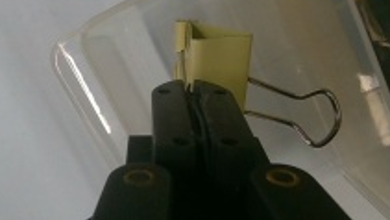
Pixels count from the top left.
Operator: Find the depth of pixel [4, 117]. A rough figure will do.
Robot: Around 21 cm.
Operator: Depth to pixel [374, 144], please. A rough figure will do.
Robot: Around 20 cm.
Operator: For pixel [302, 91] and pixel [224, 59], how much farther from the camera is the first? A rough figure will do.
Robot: Around 9 cm.
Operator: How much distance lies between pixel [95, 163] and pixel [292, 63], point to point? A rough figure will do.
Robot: Around 12 cm.
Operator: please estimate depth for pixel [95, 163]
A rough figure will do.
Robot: Around 22 cm.
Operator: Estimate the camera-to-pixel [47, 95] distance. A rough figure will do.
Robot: Around 21 cm.
